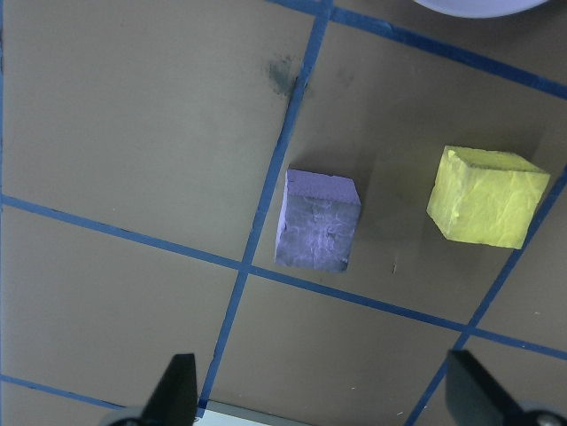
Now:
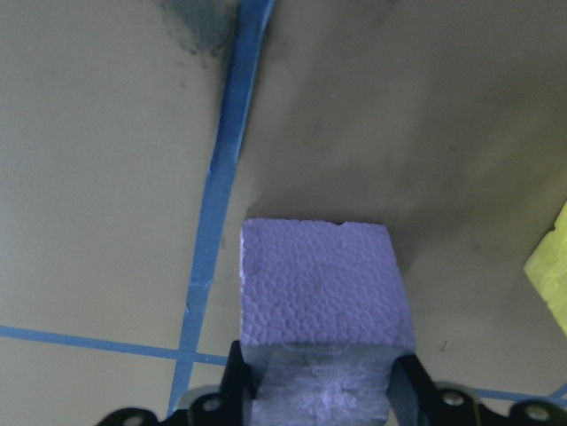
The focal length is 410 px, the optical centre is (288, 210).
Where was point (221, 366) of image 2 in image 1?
[263, 279]
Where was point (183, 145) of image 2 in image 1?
[267, 131]
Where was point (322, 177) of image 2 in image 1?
[325, 151]
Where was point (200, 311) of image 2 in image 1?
[258, 231]
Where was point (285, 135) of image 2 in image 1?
[310, 129]
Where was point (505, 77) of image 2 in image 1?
[397, 108]
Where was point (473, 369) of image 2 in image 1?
[413, 293]
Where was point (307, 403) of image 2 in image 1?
[310, 242]
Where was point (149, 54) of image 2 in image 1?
[261, 93]
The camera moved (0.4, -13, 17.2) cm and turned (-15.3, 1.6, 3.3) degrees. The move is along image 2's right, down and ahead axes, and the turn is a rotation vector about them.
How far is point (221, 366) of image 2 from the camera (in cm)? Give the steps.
Same point in image 1: (263, 279)
Lens distortion: small
Without the rotation = (263, 279) rotated by (15.3, -1.6, -3.3) degrees = (253, 170)
Disparity in y = 170 - 366 = -196 px
Pixels from centre = 170 - 210 = -40 px
Depth = (focal length × move down - pixels from centre × move ahead) / disparity = (410 × (-13) - (-40) × 17.2) / (-196) = (-5330 - (-688)) / (-196) = -4642 / (-196) = 23.7 cm
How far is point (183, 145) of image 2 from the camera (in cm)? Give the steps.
Same point in image 1: (267, 131)
Lens distortion: small
Without the rotation = (267, 131) rotated by (15.3, -1.6, -3.3) degrees = (245, 10)
Disparity in y = 10 - 145 = -135 px
Pixels from centre = 10 - 210 = -200 px
Depth = (focal length × move down - pixels from centre × move ahead) / disparity = (410 × (-13) - (-200) × 17.2) / (-135) = (-5330 - (-3440)) / (-135) = -1890 / (-135) = 14.0 cm
